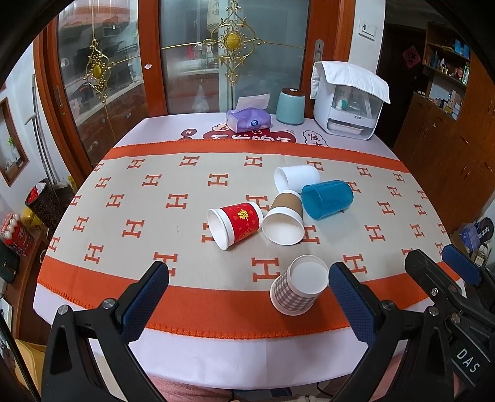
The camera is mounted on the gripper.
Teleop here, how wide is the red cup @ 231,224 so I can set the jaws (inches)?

2.3in.

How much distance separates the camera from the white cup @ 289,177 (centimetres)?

37.5cm.

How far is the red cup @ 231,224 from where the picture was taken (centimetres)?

28.6cm.

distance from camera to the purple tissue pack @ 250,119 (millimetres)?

588mm.

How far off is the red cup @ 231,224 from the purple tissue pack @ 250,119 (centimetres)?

44.5cm.

